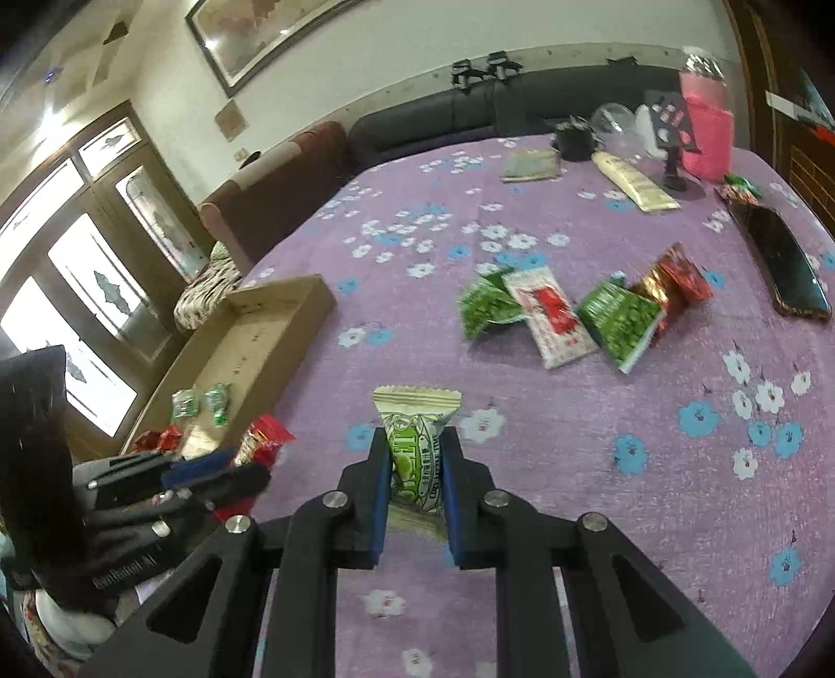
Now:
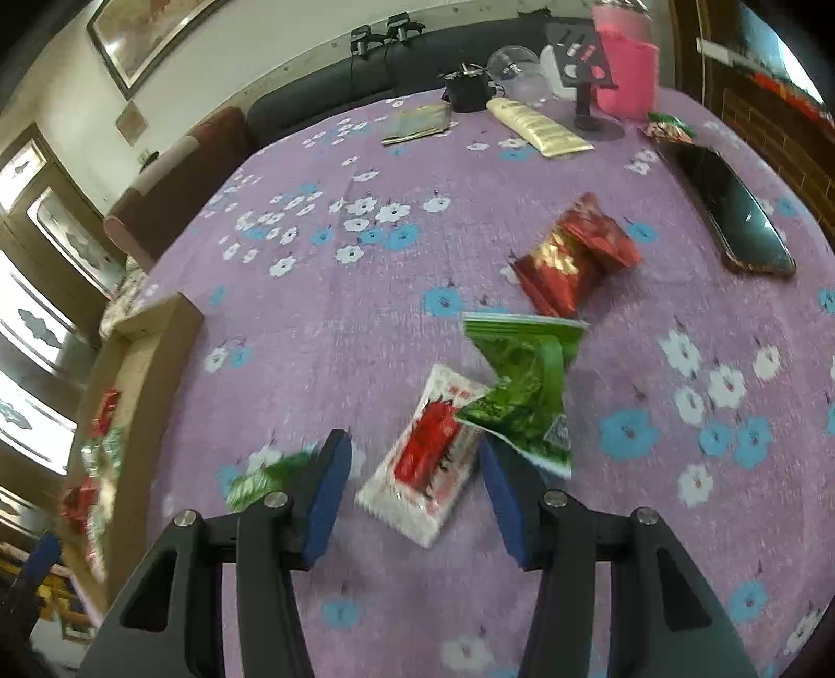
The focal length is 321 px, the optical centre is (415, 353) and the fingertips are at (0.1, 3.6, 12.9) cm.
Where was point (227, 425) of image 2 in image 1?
[361, 392]
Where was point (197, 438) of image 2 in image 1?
[325, 400]
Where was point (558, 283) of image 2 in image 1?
[654, 308]
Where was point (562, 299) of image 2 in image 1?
[656, 320]
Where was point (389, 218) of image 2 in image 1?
[520, 246]
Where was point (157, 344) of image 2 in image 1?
[292, 315]
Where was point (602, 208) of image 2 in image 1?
[686, 255]
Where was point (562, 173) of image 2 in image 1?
[656, 225]
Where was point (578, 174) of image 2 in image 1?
[668, 227]
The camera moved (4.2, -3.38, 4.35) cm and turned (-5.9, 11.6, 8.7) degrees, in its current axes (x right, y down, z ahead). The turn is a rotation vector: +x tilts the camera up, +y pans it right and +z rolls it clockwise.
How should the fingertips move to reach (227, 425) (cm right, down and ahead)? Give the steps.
Same point in image 1: (361, 392)
Lens distortion: too large to triangulate
Estimated depth ≈ 18.0 cm
Right of the camera ≈ -12.3 cm
Down from the camera ≈ 4.8 cm
Offset = (right, down, depth) − fingertips = (-12.3, 4.8, 18.0) − (0.1, 3.6, 12.9) = (-12.4, 1.2, 5.1) cm
Between the fingers? no
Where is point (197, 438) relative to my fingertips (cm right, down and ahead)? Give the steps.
Same point in image 1: (325, 400)
Lens distortion: too large to triangulate
Estimated depth ≈ 18.3 cm
Right of the camera ≈ -15.5 cm
Down from the camera ≈ 6.0 cm
Offset = (right, down, depth) − fingertips = (-15.5, 6.0, 18.3) − (0.1, 3.6, 12.9) = (-15.6, 2.4, 5.4) cm
Between the fingers? no
